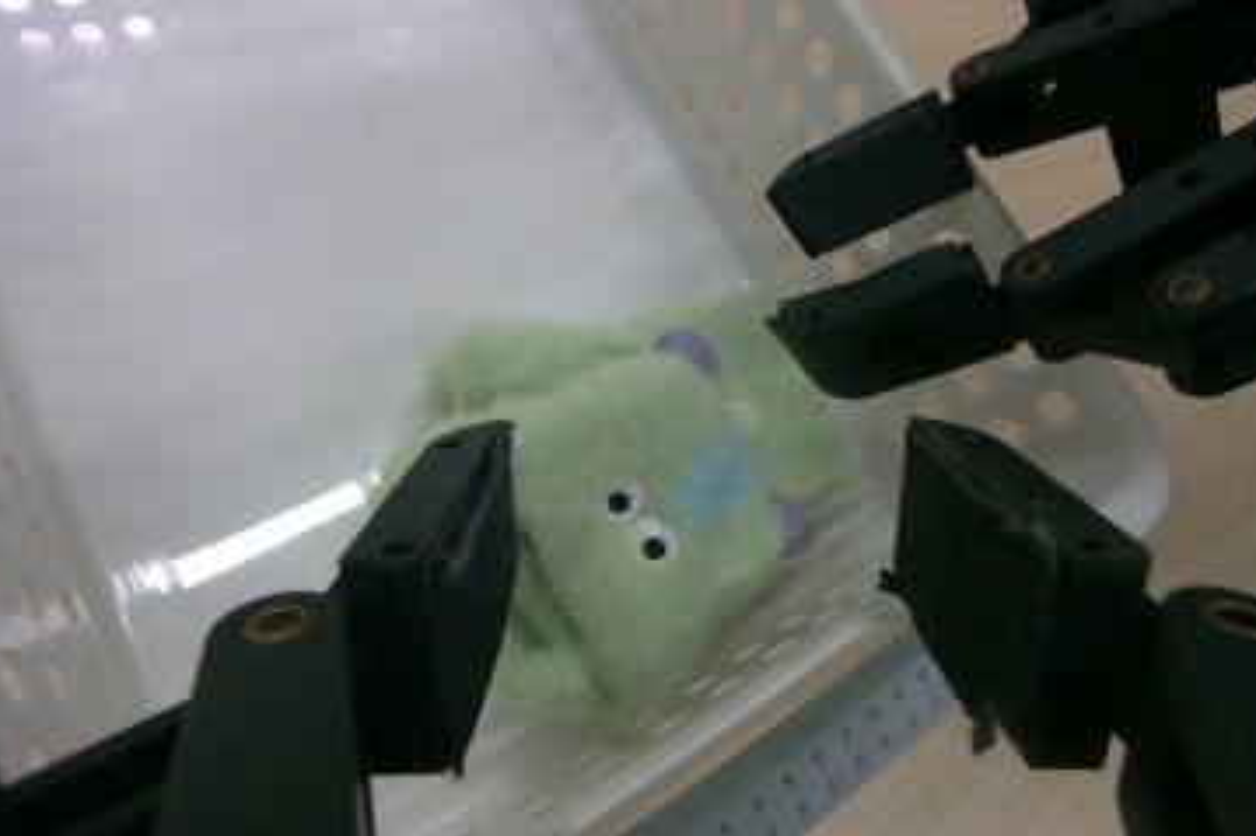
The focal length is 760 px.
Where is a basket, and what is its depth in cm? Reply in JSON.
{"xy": [246, 187], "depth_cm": 21.0}
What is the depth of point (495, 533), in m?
0.089
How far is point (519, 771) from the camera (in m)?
0.176
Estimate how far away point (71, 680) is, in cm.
13.7
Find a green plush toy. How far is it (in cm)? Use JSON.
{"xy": [680, 449], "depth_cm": 15.8}
